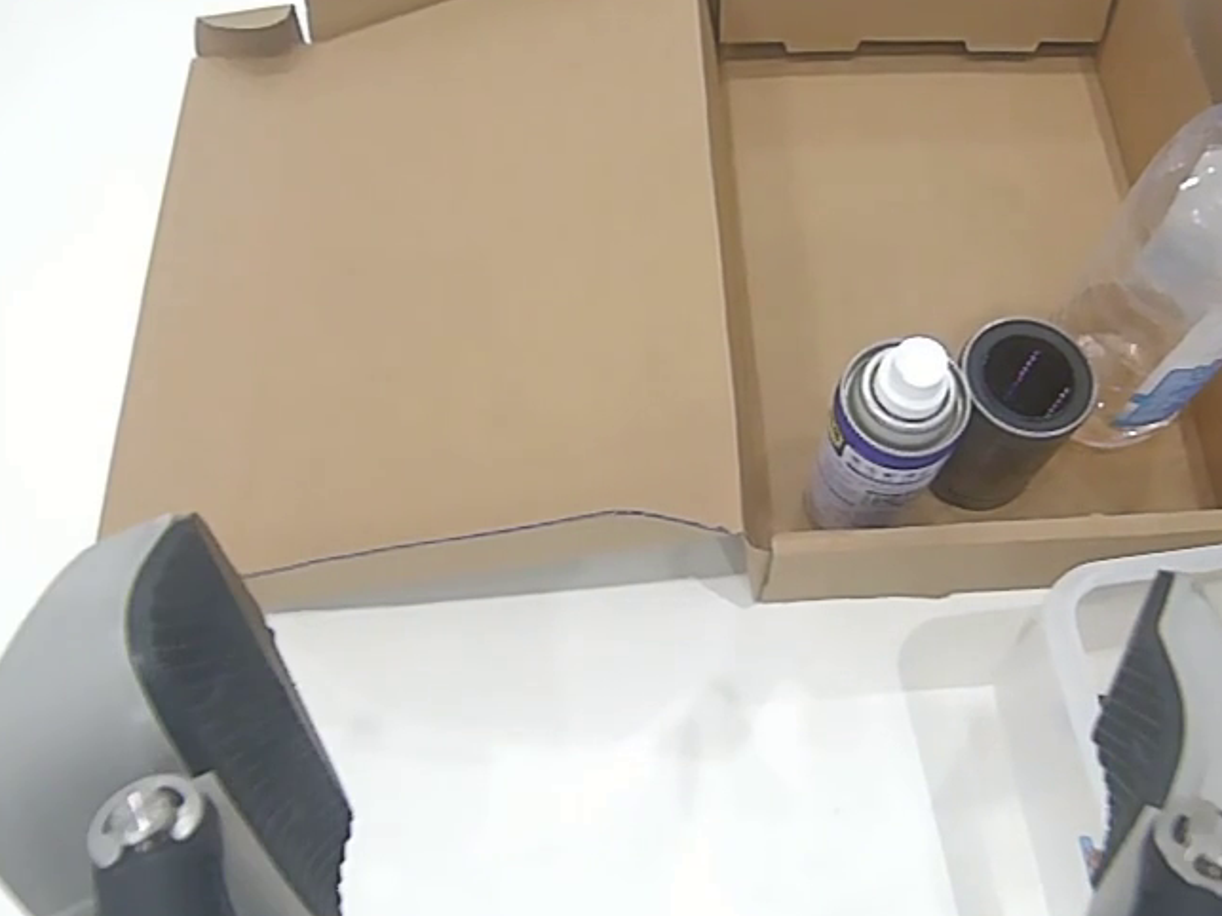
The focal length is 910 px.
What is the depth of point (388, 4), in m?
0.449
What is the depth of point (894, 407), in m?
0.291
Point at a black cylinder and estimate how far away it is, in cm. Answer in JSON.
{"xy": [1031, 381], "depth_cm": 34.3}
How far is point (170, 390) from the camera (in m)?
0.395
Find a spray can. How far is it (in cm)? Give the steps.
Location: (903, 394)
Opposite edges: (831, 419), (949, 454)
Size in pixels = sqrt((949 - 831)**2 + (454 - 419)**2) = 123 px
True size ~ 4.0 cm
Depth = focal length * true size / size in pixels = 910 * 4.0 / 123 = 29.6 cm
